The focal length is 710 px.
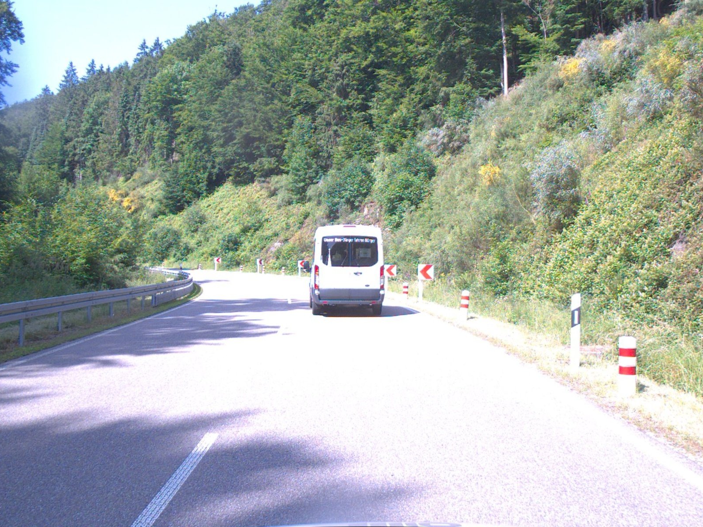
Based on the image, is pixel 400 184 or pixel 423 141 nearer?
pixel 400 184

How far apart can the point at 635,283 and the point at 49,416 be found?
1221cm

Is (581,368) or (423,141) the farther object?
(423,141)

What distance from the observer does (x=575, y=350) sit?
1272cm

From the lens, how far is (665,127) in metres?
23.9

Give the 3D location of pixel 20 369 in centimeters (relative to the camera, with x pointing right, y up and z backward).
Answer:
(-474, -145, -1027)

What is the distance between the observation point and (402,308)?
2332cm

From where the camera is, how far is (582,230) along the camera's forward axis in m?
20.9

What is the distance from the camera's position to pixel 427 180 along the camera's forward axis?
63.2 meters

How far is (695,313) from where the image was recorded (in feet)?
40.0

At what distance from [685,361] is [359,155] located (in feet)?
203

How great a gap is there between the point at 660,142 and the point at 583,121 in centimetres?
1504

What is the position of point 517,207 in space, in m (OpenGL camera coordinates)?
(6.39, 2.04, -27.17)

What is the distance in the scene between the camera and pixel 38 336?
14.2 metres

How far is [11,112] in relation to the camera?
2666 inches

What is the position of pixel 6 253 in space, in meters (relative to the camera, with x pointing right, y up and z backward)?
(-13.07, 0.37, -27.20)

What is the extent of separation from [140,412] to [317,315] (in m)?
12.6

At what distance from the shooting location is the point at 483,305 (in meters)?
23.4

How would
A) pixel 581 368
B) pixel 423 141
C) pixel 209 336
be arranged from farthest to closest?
pixel 423 141, pixel 209 336, pixel 581 368

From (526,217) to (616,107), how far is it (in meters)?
8.20

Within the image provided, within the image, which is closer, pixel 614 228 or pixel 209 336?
pixel 209 336

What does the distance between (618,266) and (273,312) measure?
1022cm

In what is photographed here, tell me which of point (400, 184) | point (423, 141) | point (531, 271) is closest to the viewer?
point (531, 271)
